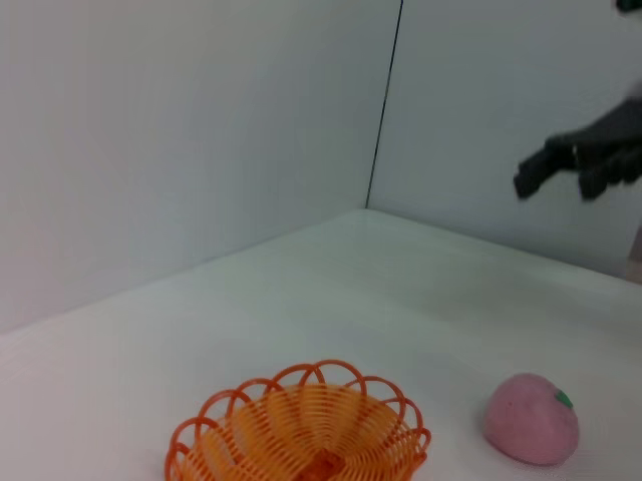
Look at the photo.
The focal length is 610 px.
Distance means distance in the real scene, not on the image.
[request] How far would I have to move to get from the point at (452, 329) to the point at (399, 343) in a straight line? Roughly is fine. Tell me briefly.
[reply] Somewhere around 72 mm.
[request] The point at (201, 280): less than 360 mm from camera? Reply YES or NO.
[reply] NO.
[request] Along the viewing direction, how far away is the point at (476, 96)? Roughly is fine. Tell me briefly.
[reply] Looks like 863 mm.
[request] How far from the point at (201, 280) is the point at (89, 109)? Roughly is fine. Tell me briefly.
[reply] Roughly 211 mm.
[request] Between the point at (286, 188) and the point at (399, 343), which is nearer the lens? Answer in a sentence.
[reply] It looks like the point at (399, 343) is nearer.
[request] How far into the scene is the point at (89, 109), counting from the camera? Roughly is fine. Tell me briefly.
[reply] Roughly 494 mm from the viewpoint.
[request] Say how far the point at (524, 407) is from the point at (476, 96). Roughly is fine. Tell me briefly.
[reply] ~558 mm
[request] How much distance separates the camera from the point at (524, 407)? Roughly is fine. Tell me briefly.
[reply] Close to 413 mm.
